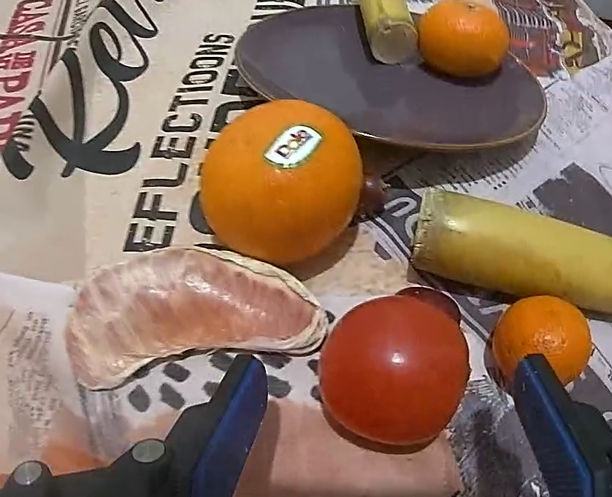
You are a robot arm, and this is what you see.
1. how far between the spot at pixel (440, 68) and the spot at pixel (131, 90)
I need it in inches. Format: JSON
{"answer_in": 7.9}
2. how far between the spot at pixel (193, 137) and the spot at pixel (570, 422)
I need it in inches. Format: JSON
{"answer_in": 8.5}
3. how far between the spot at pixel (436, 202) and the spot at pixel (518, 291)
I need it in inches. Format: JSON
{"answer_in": 1.9}
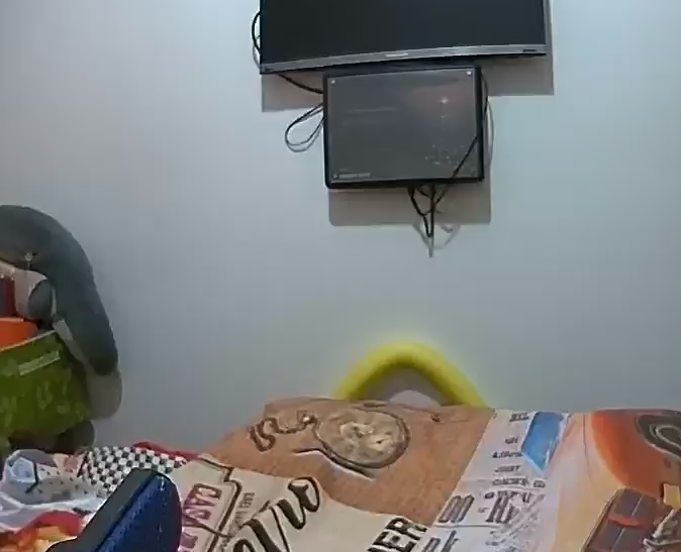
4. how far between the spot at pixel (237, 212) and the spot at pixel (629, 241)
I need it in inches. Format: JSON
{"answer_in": 40.7}
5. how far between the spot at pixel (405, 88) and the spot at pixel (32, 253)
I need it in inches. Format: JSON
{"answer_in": 44.8}
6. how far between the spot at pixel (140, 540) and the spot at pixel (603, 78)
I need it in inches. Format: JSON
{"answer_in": 62.1}
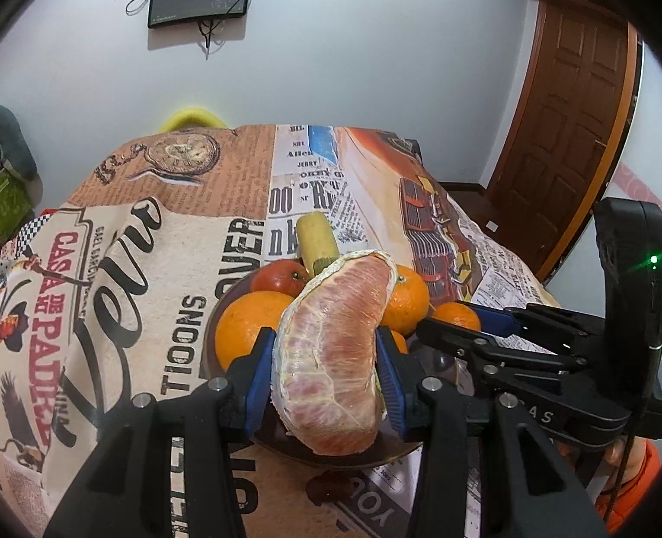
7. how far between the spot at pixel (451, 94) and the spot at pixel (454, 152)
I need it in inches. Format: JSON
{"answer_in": 17.8}
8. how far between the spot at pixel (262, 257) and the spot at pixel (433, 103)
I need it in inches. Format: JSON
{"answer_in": 60.6}
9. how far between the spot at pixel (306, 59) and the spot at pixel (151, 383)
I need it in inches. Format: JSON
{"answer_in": 49.4}
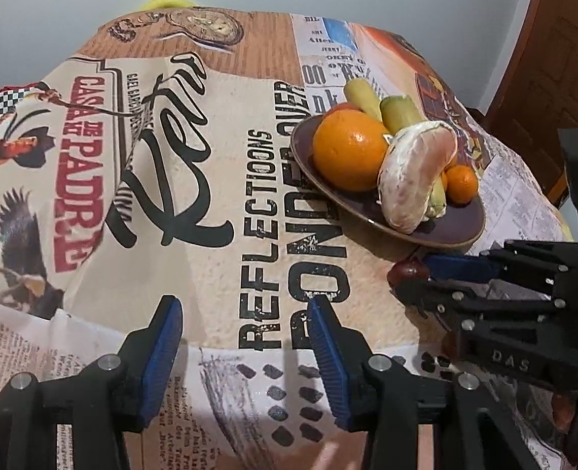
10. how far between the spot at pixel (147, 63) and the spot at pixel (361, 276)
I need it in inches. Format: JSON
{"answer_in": 13.3}
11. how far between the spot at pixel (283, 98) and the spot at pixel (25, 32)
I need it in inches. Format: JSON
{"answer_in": 48.8}
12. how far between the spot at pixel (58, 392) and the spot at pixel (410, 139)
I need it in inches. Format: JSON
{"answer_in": 8.8}
